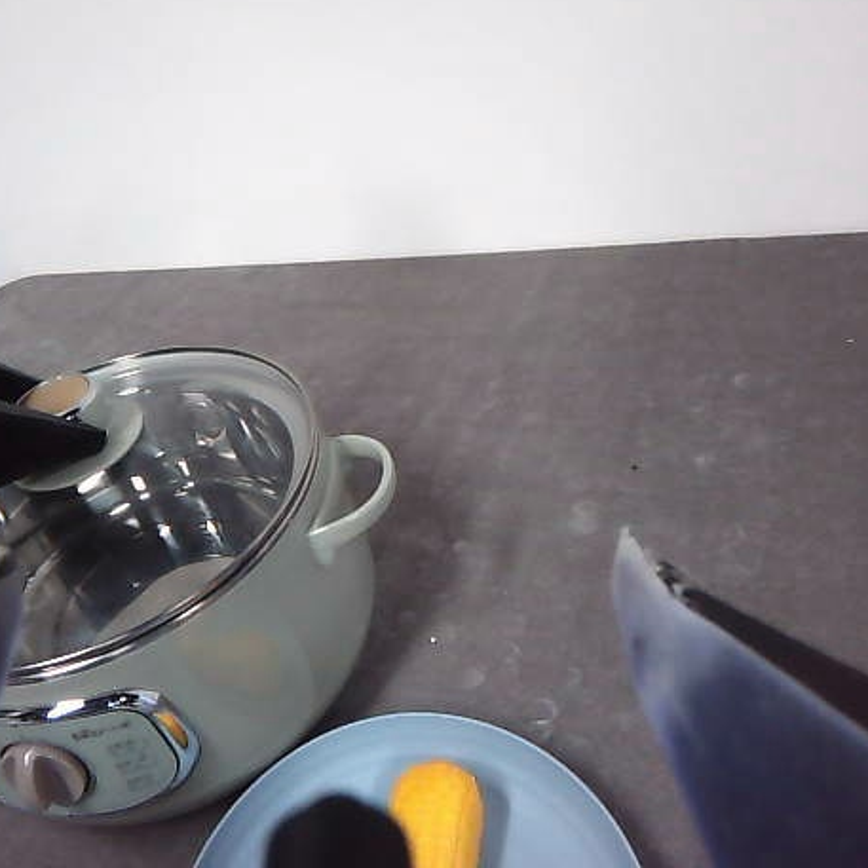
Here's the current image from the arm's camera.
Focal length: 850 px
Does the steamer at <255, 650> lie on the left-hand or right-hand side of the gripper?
Looks like left.
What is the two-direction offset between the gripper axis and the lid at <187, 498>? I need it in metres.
Aligning the claw with the lid at <187, 498> in the gripper's frame takes 0.085 metres to the left and 0.174 metres down.
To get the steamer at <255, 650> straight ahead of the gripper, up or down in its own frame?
For pointing at the steamer at <255, 650>, the required vertical shift in the gripper's frame is down.
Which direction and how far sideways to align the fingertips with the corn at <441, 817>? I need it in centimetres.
Roughly 5.0 centimetres to the right for the corn at <441, 817>.
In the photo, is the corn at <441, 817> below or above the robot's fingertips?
The corn at <441, 817> appears below the robot's fingertips in the photo.
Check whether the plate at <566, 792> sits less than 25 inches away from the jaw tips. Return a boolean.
true
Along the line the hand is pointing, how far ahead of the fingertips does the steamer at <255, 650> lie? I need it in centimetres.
20.6 centimetres in the pointing direction.
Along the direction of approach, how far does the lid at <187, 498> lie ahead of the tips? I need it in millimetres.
Estimated 365 millimetres.
